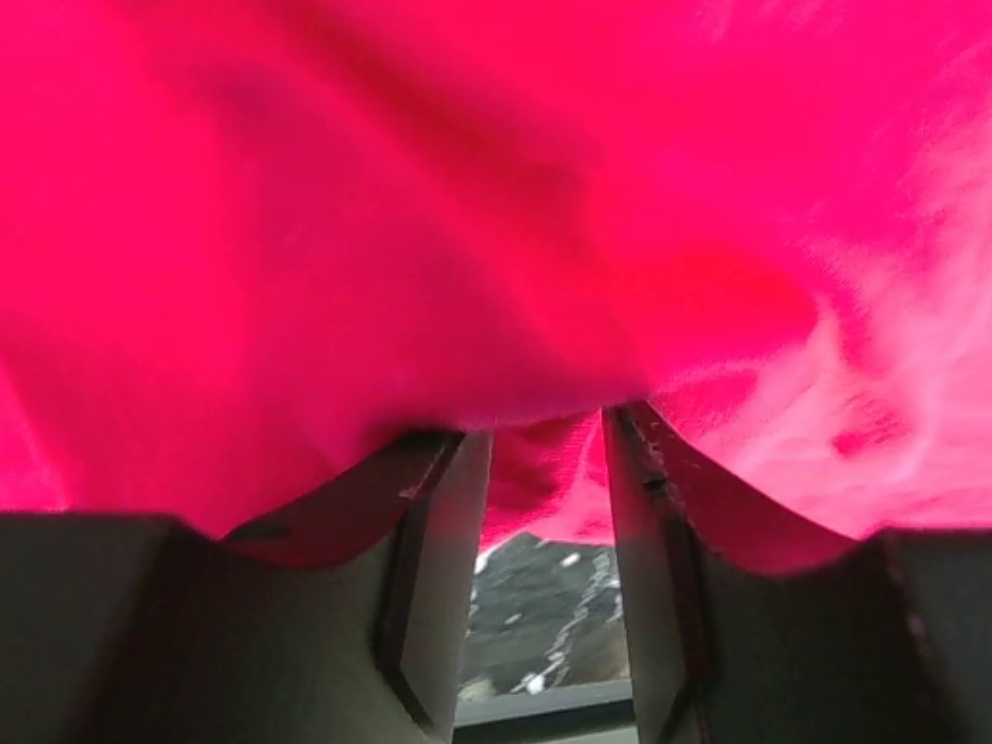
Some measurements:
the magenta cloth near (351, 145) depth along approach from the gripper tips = 0.6 centimetres
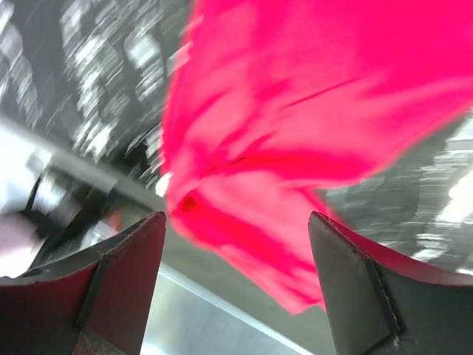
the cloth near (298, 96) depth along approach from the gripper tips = 14.5 centimetres
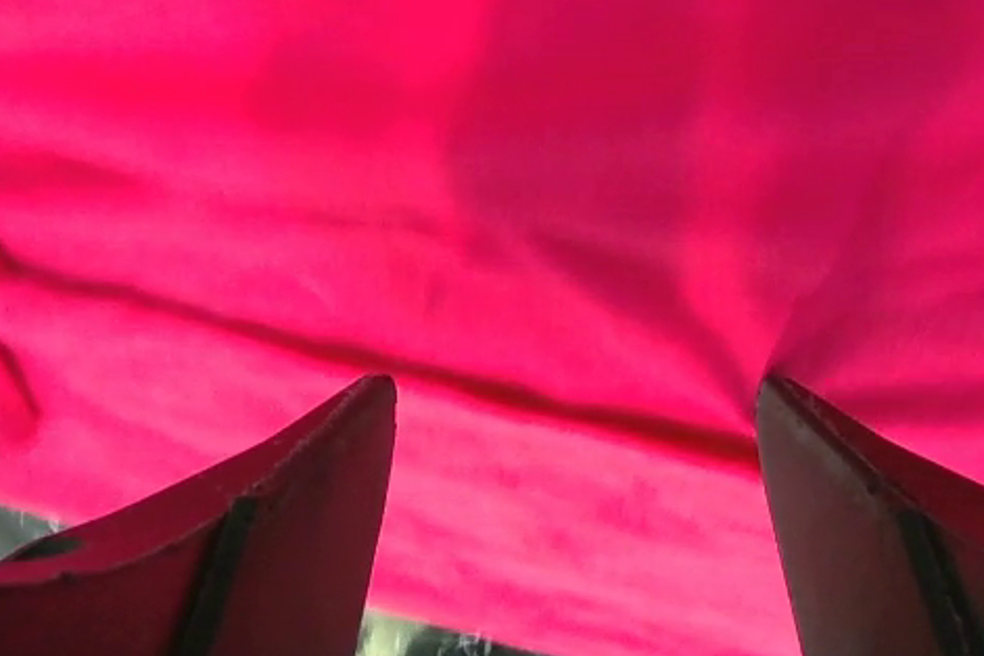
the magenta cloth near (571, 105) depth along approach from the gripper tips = 1.5 centimetres
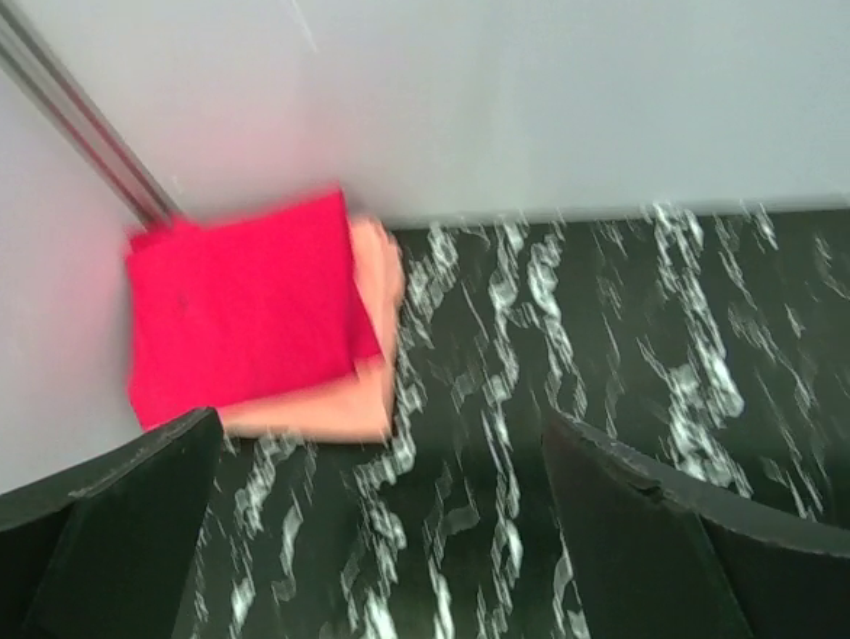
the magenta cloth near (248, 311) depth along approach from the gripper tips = 30.3 centimetres
